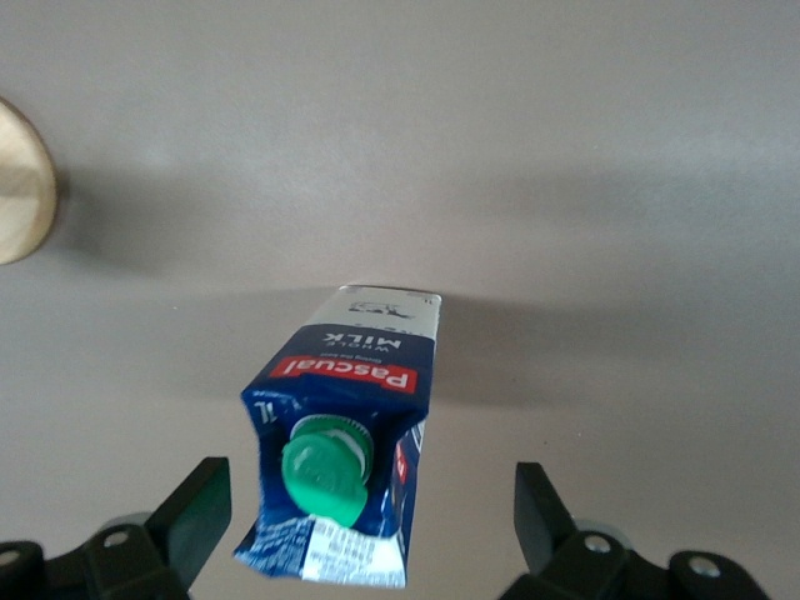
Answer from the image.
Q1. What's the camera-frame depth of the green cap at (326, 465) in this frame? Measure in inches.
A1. 6.3 in

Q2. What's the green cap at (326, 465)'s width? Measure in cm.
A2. 2.9 cm

